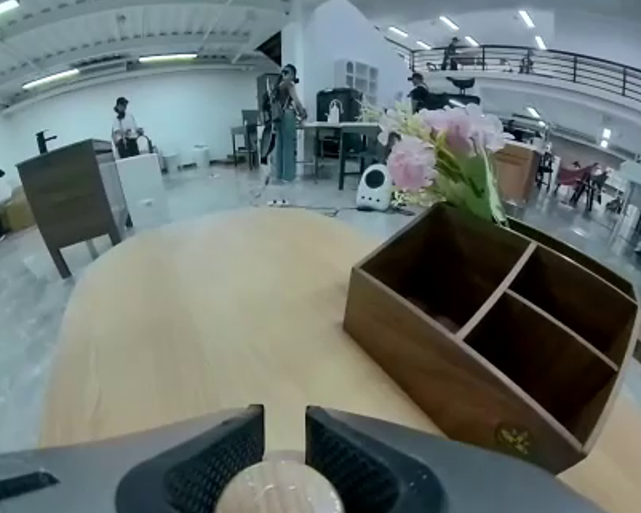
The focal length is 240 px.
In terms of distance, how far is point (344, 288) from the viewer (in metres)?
0.297

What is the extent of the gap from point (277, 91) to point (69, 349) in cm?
351.8

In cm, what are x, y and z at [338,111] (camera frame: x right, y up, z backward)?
(28.2, 203.1, -319.4)

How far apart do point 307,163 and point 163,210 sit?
231.2cm

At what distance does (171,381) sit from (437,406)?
21.1 centimetres

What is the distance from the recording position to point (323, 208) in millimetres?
2254

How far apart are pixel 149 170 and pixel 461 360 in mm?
3229

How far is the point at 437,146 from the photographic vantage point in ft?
0.641

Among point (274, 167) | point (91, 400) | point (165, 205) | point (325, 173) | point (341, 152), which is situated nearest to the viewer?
point (91, 400)

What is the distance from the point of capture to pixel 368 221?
2001 mm

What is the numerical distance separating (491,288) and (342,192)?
9.143 feet

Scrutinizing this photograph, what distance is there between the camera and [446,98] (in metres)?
2.623

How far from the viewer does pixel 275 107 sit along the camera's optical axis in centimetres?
292.4

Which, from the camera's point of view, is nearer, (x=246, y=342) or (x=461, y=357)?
(x=461, y=357)

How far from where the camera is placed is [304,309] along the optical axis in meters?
0.257

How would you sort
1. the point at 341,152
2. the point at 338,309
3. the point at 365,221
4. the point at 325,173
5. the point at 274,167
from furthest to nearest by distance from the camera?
the point at 325,173
the point at 274,167
the point at 341,152
the point at 365,221
the point at 338,309

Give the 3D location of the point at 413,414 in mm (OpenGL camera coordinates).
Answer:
(74, -116, -156)

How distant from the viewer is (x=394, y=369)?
18.0cm

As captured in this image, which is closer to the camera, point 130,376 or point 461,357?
point 461,357

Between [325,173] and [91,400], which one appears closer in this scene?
[91,400]

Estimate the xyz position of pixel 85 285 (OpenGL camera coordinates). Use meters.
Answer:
(-0.358, -0.033, -0.266)

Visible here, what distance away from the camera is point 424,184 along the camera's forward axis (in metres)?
0.186

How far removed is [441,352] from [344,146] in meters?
3.141
